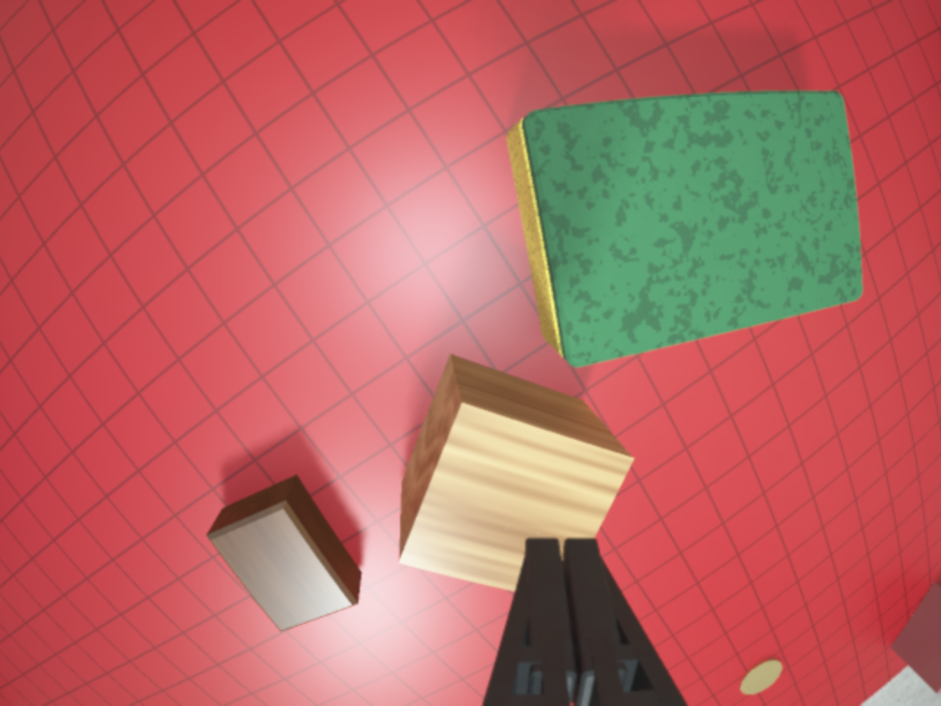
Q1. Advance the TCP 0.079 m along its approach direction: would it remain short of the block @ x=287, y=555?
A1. no

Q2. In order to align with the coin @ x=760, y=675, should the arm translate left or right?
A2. right

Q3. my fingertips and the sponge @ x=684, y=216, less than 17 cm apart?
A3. yes

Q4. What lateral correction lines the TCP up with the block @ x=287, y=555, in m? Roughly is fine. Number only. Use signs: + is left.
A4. +0.07

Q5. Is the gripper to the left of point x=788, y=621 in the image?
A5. yes

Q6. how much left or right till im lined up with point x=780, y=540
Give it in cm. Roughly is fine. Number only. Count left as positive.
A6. -10

